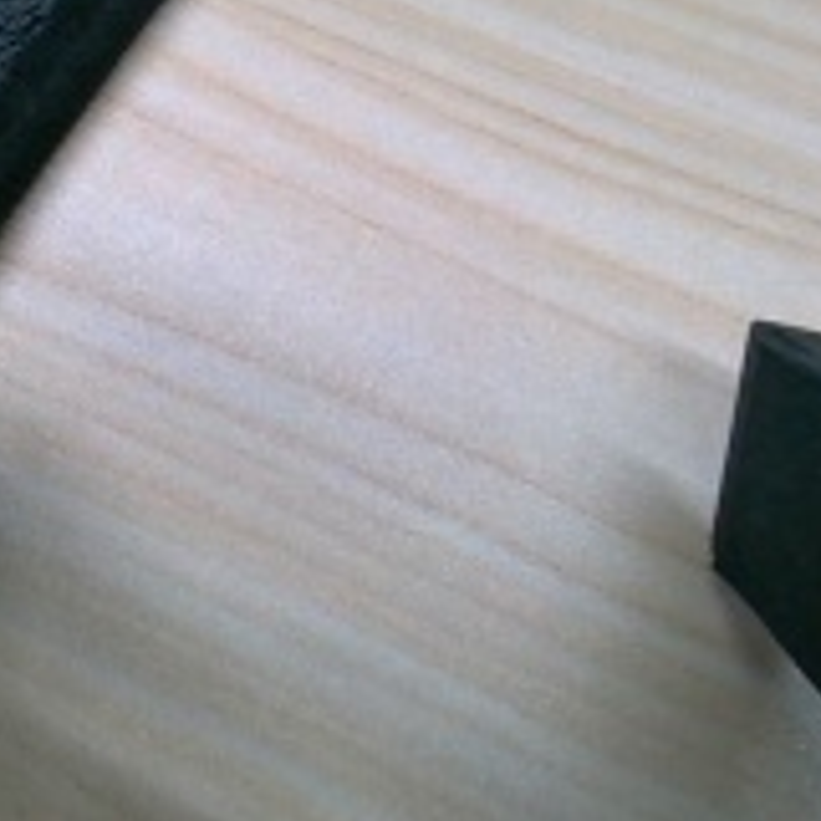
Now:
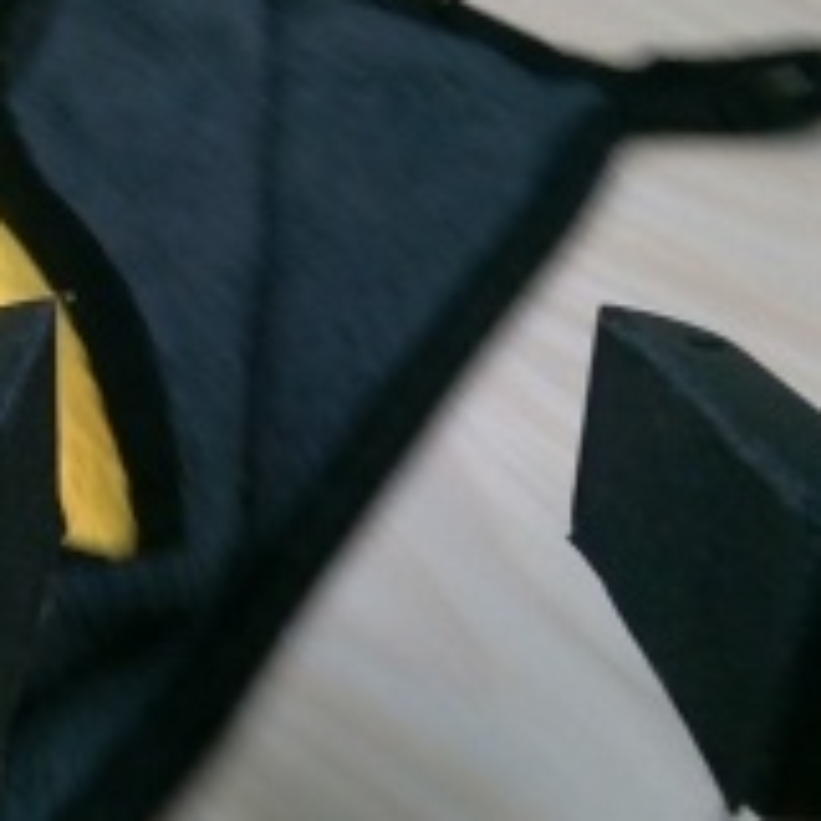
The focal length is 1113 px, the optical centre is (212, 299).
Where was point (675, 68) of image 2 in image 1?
out of view
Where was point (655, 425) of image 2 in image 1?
on the gripper
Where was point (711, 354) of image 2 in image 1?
on the gripper
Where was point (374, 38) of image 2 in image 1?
out of view
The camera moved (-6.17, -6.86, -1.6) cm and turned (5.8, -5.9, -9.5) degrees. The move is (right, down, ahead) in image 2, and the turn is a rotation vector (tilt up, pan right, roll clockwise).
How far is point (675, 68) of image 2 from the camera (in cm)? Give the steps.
Same point in image 1: out of view, so can't triangulate
Depth ≈ 22.4 cm
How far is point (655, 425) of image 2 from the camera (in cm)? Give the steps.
Same point in image 1: it moves with the camera, so can't triangulate
Depth ≈ 8.8 cm
